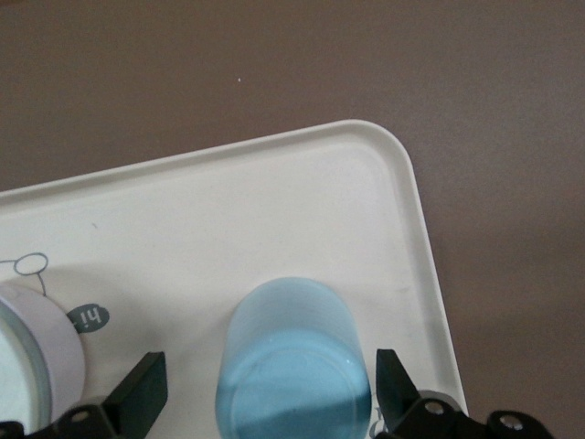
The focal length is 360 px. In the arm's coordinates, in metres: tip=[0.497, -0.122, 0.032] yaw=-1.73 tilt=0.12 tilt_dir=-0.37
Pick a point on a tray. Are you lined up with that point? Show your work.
Tray: pixel (157, 244)
Going straight down, the gripper lands at: (273, 357)
Gap right in the image ≈ -0.067 m
Gap up in the image ≈ 0.052 m
Image right, in the arm's axes = (cos(yaw), sin(yaw)) = (cos(-1.73), sin(-1.73)) = (-0.159, -0.987)
Image up, in the arm's axes = (-sin(yaw), cos(yaw)) = (0.987, -0.159)
Move = gap right * image right + gap up * image up = -0.067 * (-0.159, -0.987) + 0.052 * (0.987, -0.159) = (0.062, 0.058) m
New position = tip + move = (0.497, -0.122) + (0.062, 0.058) = (0.559, -0.064) m
Length of the move = sqrt(0.062^2 + 0.058^2) = 0.085 m
Lined up (within 0.02 m)? 0.085 >= 0.02, so no
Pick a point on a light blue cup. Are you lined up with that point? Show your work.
Light blue cup: pixel (293, 383)
Going straight down, the gripper lands at: (273, 357)
Gap right in the image ≈ 0.009 m
Gap up in the image ≈ 0.008 m, after correcting for the viewing angle (in raw pixels, the point is below the landing spot)
Image right, in the arm's axes = (cos(yaw), sin(yaw)) = (cos(-1.73), sin(-1.73)) = (-0.159, -0.987)
Image up, in the arm's axes = (-sin(yaw), cos(yaw)) = (0.987, -0.159)
Move = gap right * image right + gap up * image up = 0.009 * (-0.159, -0.987) + 0.008 * (0.987, -0.159) = (0.006, -0.010) m
New position = tip + move = (0.497, -0.122) + (0.006, -0.010) = (0.503, -0.132) m
Length of the move = sqrt(0.006^2 + (-0.010)^2) = 0.012 m
Lined up (within 0.02 m)? 0.012 < 0.02, so yes
